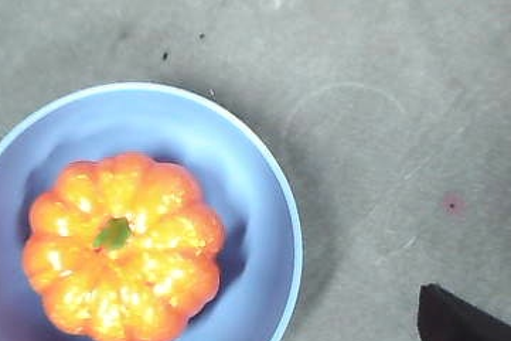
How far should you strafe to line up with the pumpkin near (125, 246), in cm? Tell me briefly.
Around 2.3 cm to the left.
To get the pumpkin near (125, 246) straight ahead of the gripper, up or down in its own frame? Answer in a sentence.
The gripper should go down.
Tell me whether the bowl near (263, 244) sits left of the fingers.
No
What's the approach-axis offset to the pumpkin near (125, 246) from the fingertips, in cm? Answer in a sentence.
I'd say 11.4 cm.
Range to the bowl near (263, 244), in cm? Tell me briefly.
Looks like 27.8 cm.
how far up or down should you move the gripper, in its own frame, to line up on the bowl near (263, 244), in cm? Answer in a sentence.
It's 6.4 cm down.
